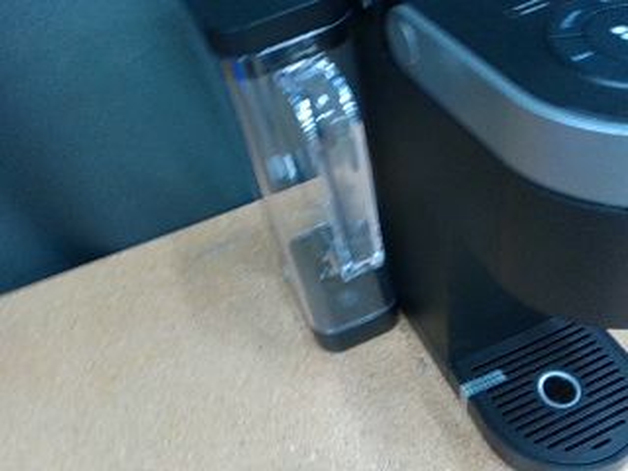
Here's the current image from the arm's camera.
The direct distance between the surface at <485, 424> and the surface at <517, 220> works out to 0.220 m.
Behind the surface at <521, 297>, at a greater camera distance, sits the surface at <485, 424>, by 0.139 m.
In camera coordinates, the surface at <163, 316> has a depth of 0.562 m.
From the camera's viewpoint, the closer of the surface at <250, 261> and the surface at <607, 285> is the surface at <607, 285>.
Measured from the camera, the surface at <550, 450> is 0.398 m away.
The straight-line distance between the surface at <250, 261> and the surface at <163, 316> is 0.096 m.
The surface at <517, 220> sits 0.250 m from the camera.
